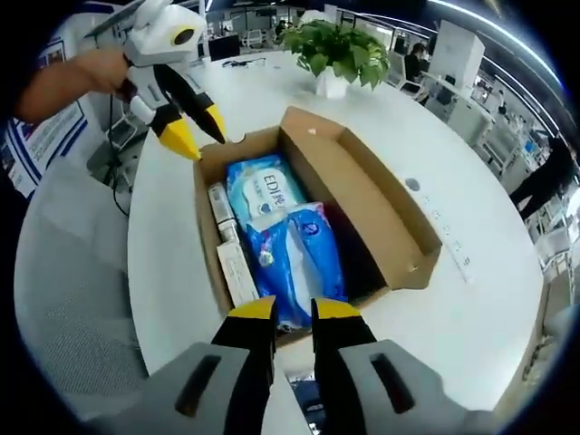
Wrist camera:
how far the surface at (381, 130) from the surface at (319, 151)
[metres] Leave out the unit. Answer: 0.316
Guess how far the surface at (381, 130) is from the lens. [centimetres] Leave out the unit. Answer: 47.7
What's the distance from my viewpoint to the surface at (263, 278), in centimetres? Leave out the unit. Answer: 19.8
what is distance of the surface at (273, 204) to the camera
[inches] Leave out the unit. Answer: 11.1
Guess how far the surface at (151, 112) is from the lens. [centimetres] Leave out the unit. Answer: 12.2
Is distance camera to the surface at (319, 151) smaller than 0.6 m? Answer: yep
